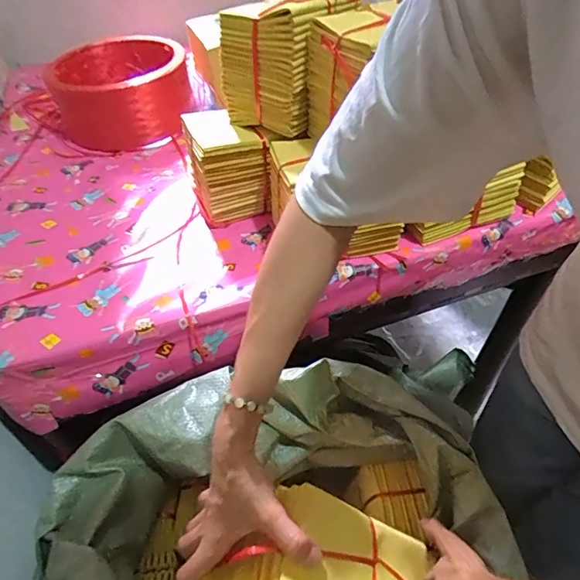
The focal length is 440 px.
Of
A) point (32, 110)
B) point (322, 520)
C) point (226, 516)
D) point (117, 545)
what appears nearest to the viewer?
point (226, 516)

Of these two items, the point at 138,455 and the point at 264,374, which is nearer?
the point at 264,374

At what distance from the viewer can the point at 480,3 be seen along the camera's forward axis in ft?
0.777

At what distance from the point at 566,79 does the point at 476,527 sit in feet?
1.448

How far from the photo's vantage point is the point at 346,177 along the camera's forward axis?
337 millimetres

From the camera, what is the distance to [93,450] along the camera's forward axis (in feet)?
1.607

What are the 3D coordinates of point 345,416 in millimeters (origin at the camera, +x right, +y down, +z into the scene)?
(68, 156, 548)

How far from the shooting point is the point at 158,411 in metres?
0.506

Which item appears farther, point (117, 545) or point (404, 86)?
point (117, 545)

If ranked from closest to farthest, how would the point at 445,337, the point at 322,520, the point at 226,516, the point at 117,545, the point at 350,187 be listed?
1. the point at 350,187
2. the point at 226,516
3. the point at 117,545
4. the point at 322,520
5. the point at 445,337

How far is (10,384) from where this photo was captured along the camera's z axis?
543 mm

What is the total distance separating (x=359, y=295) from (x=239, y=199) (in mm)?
231

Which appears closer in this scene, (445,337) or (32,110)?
(32,110)

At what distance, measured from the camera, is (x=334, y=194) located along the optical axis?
0.348m

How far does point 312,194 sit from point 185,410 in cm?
30.0

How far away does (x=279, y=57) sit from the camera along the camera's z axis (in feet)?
1.772

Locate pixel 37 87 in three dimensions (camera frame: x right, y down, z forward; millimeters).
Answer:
(-611, -490, 1073)

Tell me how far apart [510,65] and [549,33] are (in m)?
0.032

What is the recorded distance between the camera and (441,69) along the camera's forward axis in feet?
0.871

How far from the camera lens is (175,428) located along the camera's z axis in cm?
49.7

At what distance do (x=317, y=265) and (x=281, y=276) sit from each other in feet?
0.108

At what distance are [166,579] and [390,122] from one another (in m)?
0.539

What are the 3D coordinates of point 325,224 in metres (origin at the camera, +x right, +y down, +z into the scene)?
(0.029, -0.054, 0.367)
